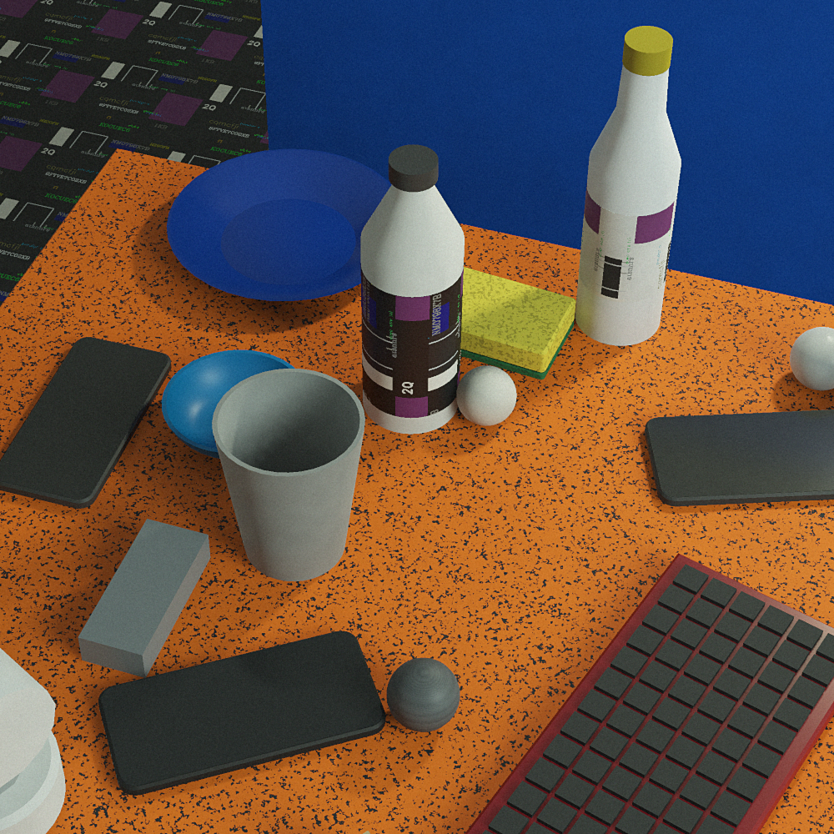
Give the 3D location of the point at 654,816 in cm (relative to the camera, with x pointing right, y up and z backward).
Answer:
(12.9, -21.7, -104.2)

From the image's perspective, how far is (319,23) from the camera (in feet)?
5.717

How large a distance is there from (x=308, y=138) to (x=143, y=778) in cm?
90.8

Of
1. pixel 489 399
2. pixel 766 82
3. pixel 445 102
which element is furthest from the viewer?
pixel 445 102

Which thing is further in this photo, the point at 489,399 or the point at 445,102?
the point at 445,102

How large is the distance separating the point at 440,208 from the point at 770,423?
27.4 cm

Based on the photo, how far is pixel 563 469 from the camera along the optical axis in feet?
4.088

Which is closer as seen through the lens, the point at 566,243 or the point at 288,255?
the point at 288,255

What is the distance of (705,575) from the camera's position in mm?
1161

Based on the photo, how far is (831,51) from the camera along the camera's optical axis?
1.592 m

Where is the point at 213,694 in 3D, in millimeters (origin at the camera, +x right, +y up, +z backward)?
(-118, -160, -1105)

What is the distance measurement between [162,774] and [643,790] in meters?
0.266

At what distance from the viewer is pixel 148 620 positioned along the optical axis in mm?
1125

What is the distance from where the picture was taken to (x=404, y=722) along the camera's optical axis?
1079 millimetres

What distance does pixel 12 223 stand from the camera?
249.5 centimetres

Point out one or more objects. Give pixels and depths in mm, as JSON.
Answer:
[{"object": "plate", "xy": [276, 223], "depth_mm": 1415}, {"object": "bottle", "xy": [411, 299], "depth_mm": 1184}]

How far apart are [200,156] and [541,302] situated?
1362 millimetres

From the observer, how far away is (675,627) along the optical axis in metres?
1.136
